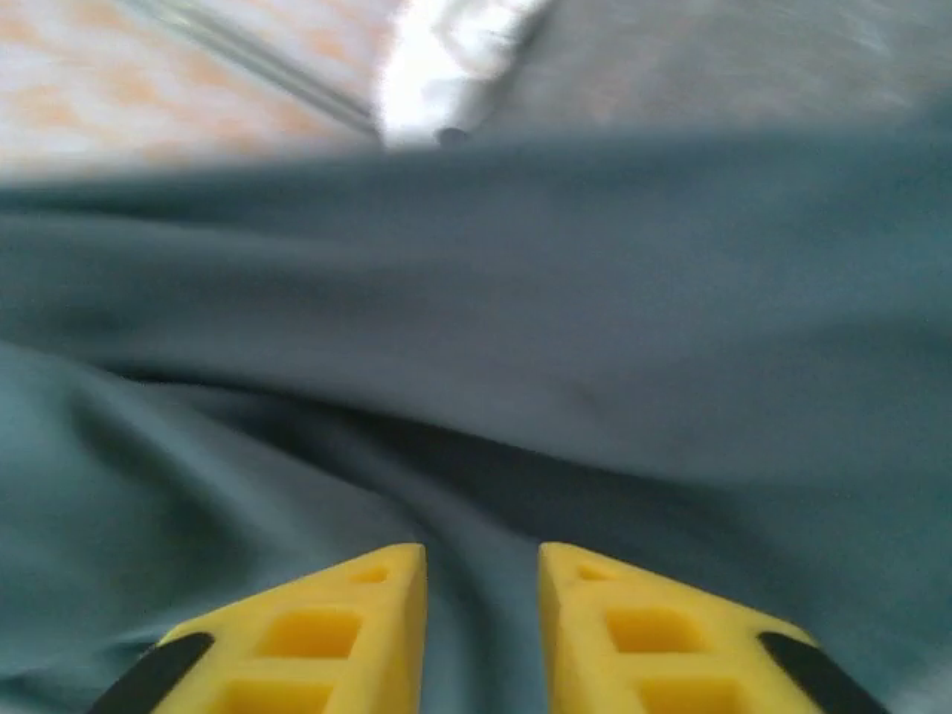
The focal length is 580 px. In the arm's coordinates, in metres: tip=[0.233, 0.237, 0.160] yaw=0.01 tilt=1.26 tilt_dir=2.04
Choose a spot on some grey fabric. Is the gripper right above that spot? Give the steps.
Grey fabric: at (662, 353)
Where the gripper would land: (890, 633)
Gap right in the image ≈ -0.037 m
Gap up in the image ≈ 0.102 m
Image right, in the arm's axes = (cos(yaw), sin(yaw)) = (cos(0.01), sin(0.01)) = (1.000, 0.010)
Image up, in the arm's axes = (-sin(yaw), cos(yaw)) = (-0.010, 1.000)
Move = gap right × image right + gap up × image up = -0.037 × (1.000, 0.010) + 0.102 × (-0.010, 1.000) = (-0.038, 0.102) m
Target = tip + move = (0.233, 0.237) + (-0.038, 0.102) = (0.195, 0.339) m
Distance to move = √((-0.038)² + 0.102²) = 0.109 m
Lined up (within 0.02 m)? 0.109 ≥ 0.02, so no
